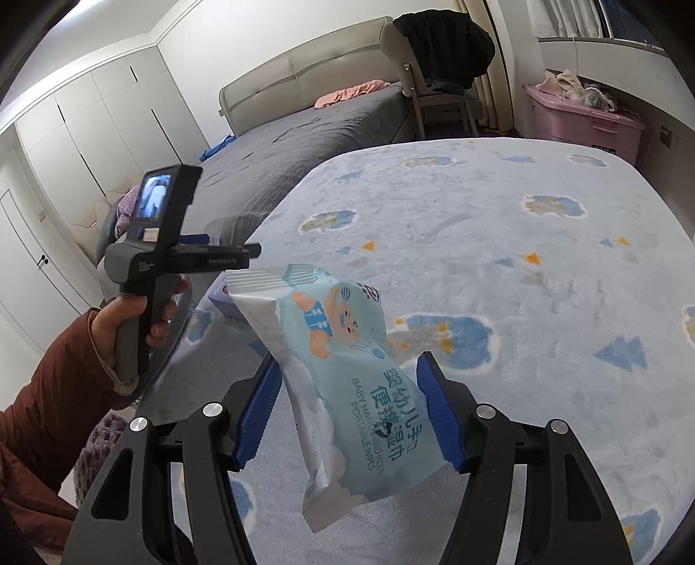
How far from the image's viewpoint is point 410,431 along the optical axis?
0.317 ft

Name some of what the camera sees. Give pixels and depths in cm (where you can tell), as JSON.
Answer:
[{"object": "light-blue baby wipes packet", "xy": [343, 383], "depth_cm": 9.4}, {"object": "fluffy blue blanket", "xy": [500, 244], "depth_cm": 22.8}, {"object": "black coat", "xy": [439, 57]}, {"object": "pink storage box", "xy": [582, 122]}]

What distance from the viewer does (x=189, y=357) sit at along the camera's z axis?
0.269 metres

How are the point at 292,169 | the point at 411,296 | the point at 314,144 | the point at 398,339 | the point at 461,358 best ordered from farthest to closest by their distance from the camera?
the point at 314,144 → the point at 292,169 → the point at 411,296 → the point at 398,339 → the point at 461,358

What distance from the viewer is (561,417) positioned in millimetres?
115

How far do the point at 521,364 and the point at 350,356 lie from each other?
129 mm

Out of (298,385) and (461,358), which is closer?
(298,385)

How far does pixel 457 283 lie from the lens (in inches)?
8.52

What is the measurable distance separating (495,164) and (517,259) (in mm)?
223

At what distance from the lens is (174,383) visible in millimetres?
248

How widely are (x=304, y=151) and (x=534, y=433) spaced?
0.715m

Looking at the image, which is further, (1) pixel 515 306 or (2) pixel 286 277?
(1) pixel 515 306

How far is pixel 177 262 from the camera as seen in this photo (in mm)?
199

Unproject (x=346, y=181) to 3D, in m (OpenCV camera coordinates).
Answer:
(-0.004, -0.203, 0.438)

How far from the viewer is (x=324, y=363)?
0.095 meters

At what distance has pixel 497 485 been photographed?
0.045 m

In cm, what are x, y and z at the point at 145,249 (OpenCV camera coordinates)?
(-17.3, -4.0, 17.7)

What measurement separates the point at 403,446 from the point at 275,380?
0.195ft
